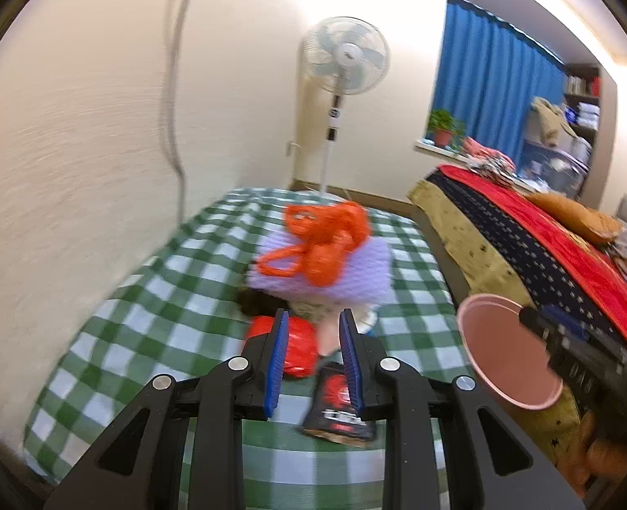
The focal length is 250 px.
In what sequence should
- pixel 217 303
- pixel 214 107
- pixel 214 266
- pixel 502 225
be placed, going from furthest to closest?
pixel 502 225 → pixel 214 107 → pixel 214 266 → pixel 217 303

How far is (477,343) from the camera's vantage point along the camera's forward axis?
0.426 meters

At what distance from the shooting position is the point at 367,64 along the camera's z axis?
97.1 centimetres

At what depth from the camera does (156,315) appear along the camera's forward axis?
240mm

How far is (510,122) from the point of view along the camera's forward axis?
5.392ft

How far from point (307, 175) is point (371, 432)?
1.577 metres

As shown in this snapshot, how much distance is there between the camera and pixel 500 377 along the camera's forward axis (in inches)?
15.21

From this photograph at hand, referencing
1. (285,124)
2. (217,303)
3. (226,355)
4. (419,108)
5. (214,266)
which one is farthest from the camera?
(419,108)

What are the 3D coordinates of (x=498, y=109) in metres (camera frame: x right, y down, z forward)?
(1.730, -1.355, 1.606)

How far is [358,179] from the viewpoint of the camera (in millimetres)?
1584

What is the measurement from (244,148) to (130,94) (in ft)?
1.520

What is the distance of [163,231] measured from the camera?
36.5 cm

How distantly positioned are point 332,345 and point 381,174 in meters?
1.502

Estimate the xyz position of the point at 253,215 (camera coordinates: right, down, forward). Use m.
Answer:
(-0.121, -0.079, 0.498)

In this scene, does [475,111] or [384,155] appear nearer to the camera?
[384,155]

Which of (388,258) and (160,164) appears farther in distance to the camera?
(160,164)

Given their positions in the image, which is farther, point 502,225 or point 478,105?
point 478,105

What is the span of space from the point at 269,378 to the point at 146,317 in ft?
0.758

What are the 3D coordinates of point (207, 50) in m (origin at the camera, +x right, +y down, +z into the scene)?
(-0.187, -0.359, 0.307)

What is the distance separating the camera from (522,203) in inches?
23.52

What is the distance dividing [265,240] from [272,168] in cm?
82.6

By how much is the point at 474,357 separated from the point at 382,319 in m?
0.326

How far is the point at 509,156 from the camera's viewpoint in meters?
1.811
